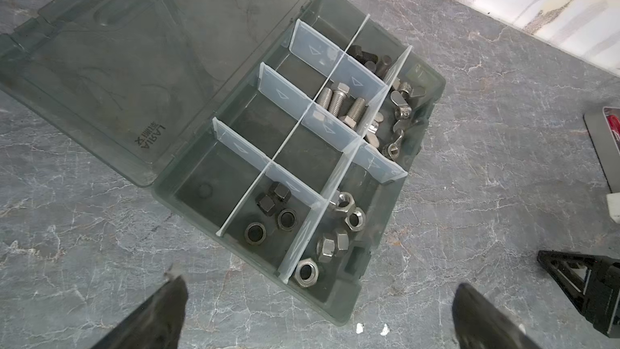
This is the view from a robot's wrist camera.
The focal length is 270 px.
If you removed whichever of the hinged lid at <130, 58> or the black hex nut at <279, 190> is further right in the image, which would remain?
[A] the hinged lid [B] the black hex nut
A
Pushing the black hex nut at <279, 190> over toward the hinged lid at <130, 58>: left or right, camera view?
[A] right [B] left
B
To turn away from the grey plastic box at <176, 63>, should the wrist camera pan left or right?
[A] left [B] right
B
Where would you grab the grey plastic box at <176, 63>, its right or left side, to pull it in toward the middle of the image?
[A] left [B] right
B
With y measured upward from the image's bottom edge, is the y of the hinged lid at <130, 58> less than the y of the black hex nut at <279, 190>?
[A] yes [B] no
B
